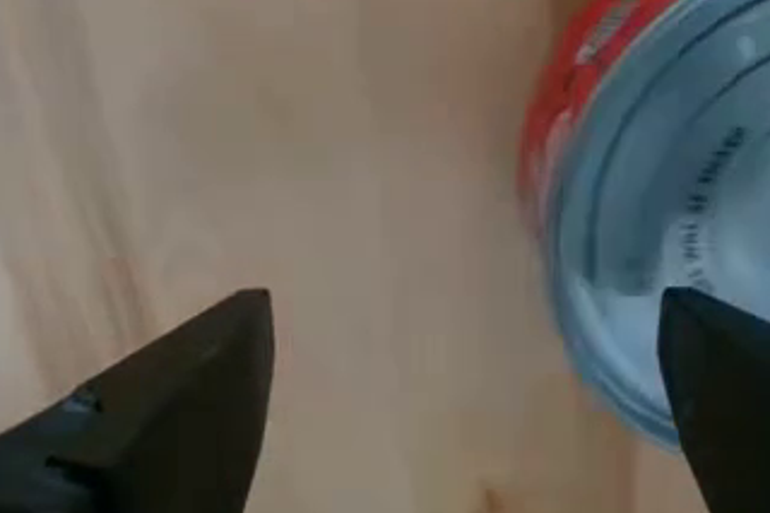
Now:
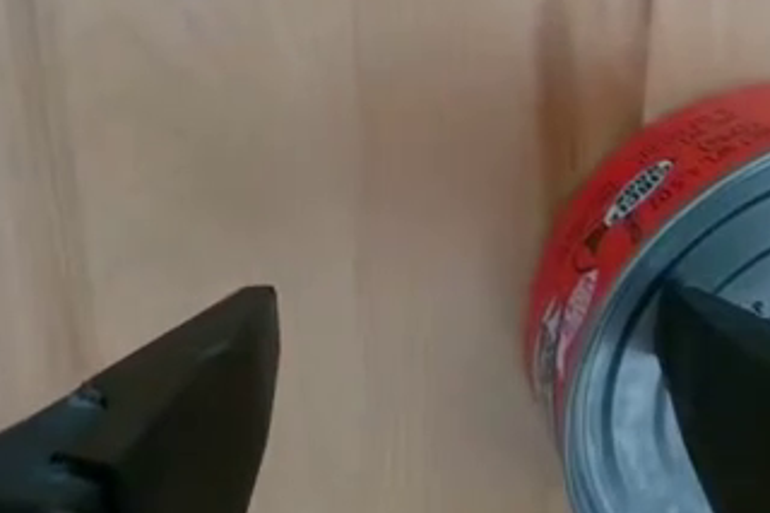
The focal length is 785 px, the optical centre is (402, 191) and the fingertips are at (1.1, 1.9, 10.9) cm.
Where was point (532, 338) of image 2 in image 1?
[527, 184]
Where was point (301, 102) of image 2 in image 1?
out of view
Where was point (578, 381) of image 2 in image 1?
[558, 227]
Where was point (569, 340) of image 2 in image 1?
[546, 187]
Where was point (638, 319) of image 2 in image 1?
[613, 157]
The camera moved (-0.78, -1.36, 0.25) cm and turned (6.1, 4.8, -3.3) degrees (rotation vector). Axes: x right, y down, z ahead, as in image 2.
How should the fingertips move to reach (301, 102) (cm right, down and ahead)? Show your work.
Match in image 1: out of view, so can't triangulate
Depth ≈ 12.7 cm
Right of the camera = (x − centre x) × depth / focal length = (301 − 402) × 12.7 / 785 = -1.6 cm
Down from the camera = (y − centre y) × depth / focal length = (102 − 191) × 12.7 / 785 = -1.4 cm
From the fingertips = (right, down, depth) − fingertips = (-1.6, -1.4, 12.7) − (1.1, 1.9, 10.9) = (-2.7, -3.3, 1.8) cm
If I closed now, would that point be between the fingertips? no
